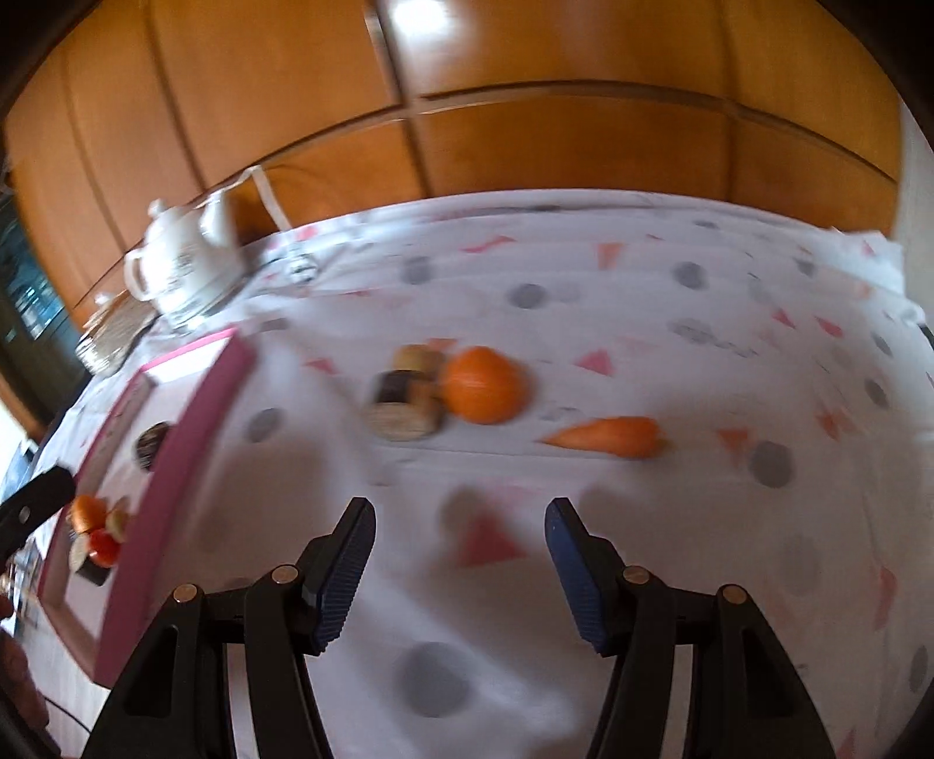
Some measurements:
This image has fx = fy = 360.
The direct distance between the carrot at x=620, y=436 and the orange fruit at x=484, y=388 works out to 6.6 centimetres.
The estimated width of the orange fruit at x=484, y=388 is 4.4 centimetres.
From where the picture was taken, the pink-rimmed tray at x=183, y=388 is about 27.3 centimetres away.
